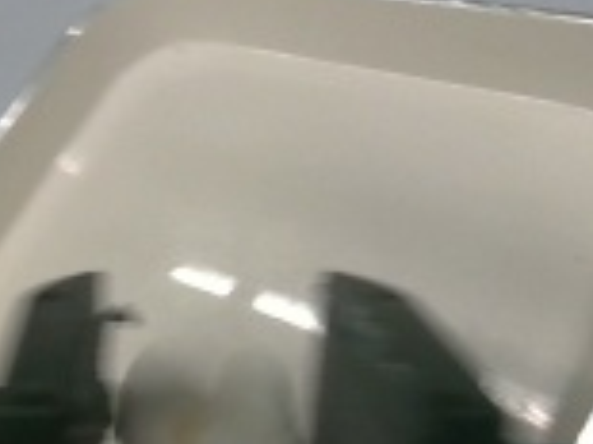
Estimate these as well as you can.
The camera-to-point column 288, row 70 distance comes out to two hundred fifteen millimetres.
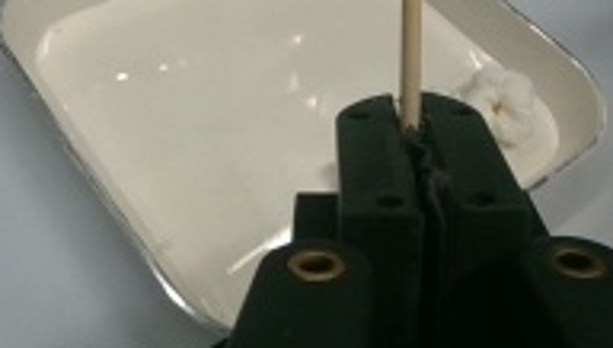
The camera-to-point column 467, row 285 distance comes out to seventy-eight millimetres.
